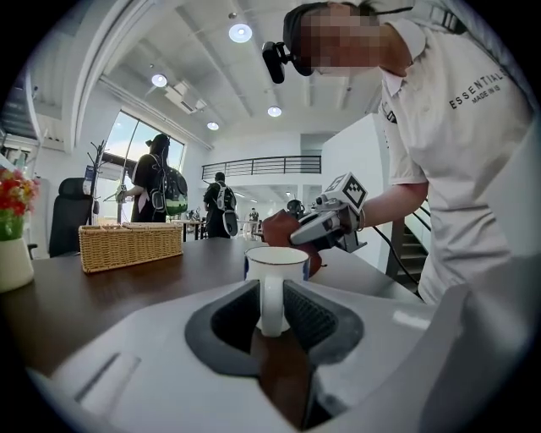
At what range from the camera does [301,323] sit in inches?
2.98

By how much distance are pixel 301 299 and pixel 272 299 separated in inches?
1.24

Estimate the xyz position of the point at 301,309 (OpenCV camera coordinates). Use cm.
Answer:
(2.2, 6.7, 7.8)

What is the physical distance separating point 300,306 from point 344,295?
0.03 metres

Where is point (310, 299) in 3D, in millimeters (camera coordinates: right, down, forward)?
(26, 54, 72)

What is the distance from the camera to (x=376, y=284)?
24.9 centimetres

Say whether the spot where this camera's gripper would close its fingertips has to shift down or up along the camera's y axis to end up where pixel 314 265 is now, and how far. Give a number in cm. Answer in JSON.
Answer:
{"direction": "down", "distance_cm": 3.7}

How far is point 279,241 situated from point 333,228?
102 millimetres

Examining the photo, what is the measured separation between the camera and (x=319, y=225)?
0.689 feet

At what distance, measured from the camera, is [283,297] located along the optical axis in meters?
0.10

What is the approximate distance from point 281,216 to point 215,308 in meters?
0.21

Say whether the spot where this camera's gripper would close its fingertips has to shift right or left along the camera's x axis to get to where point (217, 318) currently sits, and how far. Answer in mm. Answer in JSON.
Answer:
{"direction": "left", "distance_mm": 37}

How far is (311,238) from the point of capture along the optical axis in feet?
0.70

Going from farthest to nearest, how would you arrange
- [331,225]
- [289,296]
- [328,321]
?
[331,225] > [289,296] > [328,321]

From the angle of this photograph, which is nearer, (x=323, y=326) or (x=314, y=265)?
(x=323, y=326)

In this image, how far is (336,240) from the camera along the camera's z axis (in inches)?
9.00

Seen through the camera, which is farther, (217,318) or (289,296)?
(289,296)

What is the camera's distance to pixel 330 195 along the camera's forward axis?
0.25 m

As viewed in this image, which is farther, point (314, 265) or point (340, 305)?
point (314, 265)

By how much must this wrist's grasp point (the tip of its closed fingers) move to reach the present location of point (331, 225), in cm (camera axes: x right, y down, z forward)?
(10.1, -3.7, 10.4)

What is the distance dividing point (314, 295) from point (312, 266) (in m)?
0.16

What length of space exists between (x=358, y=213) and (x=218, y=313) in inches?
10.10

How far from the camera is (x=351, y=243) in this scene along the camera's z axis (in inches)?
9.16

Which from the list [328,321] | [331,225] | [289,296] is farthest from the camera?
[331,225]

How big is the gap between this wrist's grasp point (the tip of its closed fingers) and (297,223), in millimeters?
143

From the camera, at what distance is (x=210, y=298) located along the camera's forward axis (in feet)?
0.23

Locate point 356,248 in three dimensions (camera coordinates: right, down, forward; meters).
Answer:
(0.180, 0.068, 0.235)
